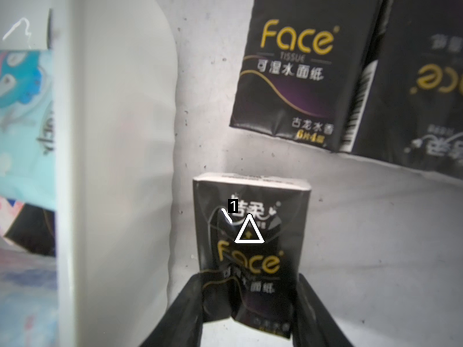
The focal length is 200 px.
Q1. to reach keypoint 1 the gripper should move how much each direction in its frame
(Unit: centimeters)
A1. 0.0 cm left / 3.6 cm up / 0.4 cm back

